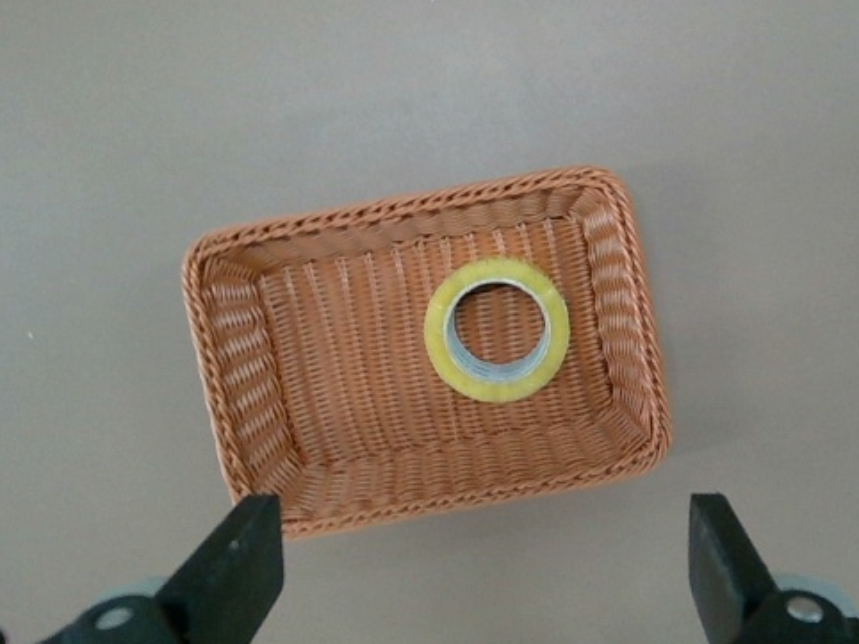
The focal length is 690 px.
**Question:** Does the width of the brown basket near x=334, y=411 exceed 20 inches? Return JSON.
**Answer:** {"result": false}

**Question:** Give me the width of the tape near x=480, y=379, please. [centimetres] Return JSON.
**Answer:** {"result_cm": 11.0}

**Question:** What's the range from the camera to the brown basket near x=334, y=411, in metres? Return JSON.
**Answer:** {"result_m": 0.579}

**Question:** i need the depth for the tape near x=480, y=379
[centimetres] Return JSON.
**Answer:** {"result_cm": 53.3}

